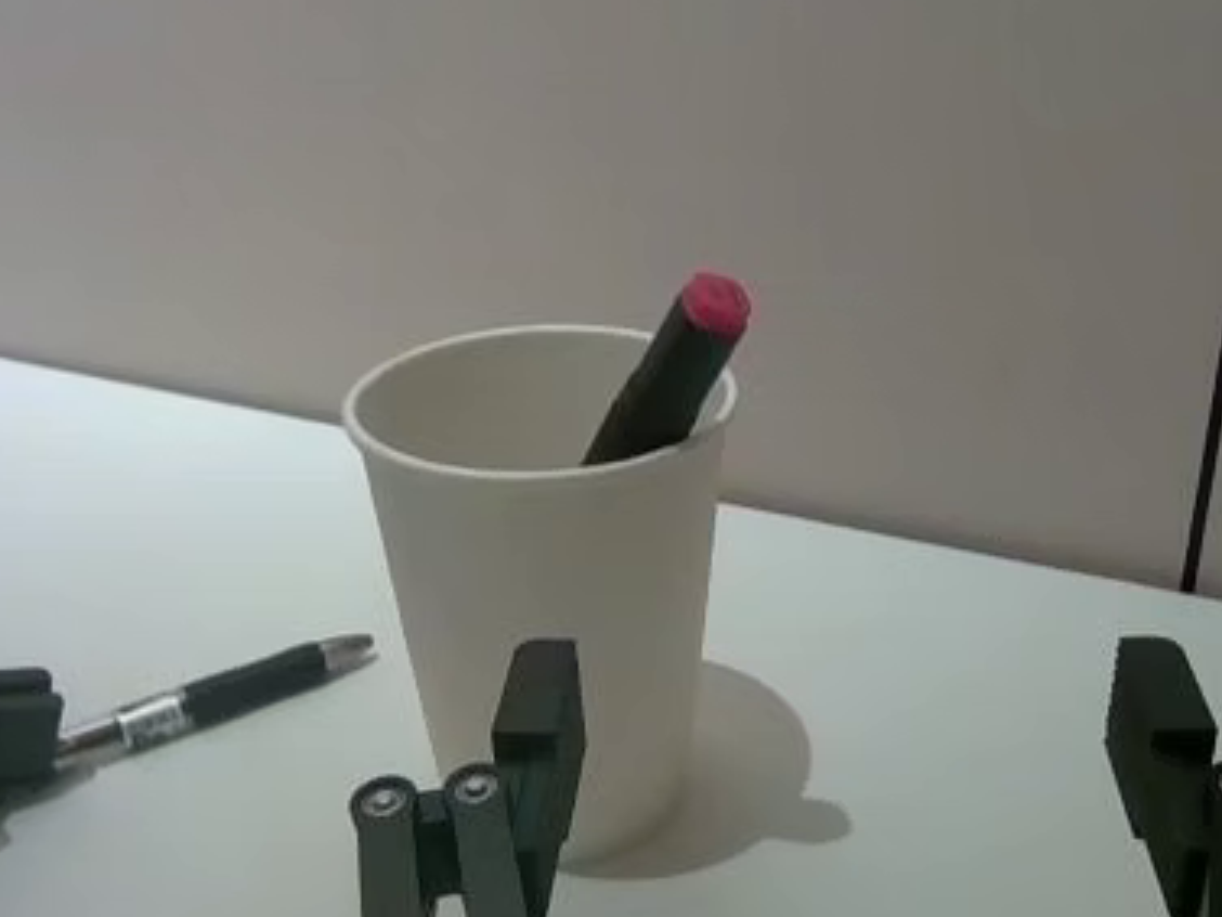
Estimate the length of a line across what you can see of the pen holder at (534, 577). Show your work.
Actual span ≈ 13.1 cm
Edges: (537, 326), (661, 824)
Span in the image = sqrt((661 - 537)^2 + (824 - 326)^2) = 513 px
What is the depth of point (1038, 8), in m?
0.381
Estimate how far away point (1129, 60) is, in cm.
37.8
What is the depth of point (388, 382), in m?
0.304
